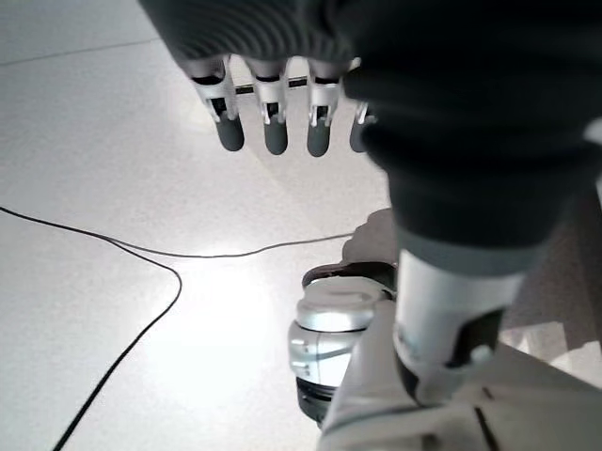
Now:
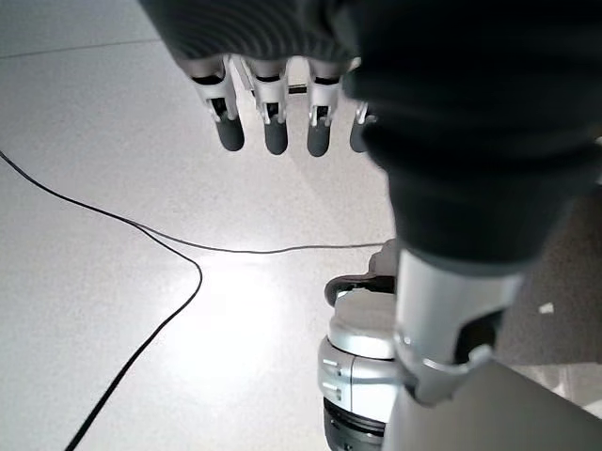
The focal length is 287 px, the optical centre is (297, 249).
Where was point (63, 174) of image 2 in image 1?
[21, 192]
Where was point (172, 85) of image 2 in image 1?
[128, 92]
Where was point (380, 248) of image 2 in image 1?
[351, 236]
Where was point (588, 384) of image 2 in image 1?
[551, 343]
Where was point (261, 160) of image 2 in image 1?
[227, 161]
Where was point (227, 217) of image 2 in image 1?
[197, 221]
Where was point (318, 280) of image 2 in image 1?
[295, 274]
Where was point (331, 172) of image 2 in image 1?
[297, 167]
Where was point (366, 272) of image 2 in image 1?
[340, 260]
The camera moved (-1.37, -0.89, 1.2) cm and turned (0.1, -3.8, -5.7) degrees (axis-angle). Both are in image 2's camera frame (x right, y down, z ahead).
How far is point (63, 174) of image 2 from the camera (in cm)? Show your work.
In image 1: (21, 192)
Lens distortion: small
With the camera's turn undone = (21, 192) rotated by (-0.1, 3.8, 5.7) degrees = (62, 171)
Shift in y = 171 - 174 = -3 px, too small to triangulate
Estimated depth ≈ 66.2 cm
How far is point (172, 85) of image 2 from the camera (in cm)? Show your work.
In image 1: (128, 92)
Lens distortion: small
With the camera's turn undone = (128, 92) rotated by (-0.1, 3.8, 5.7) degrees = (168, 83)
Shift in x = 168 - 172 = -4 px, too small to triangulate
Estimated depth ≈ 66.8 cm
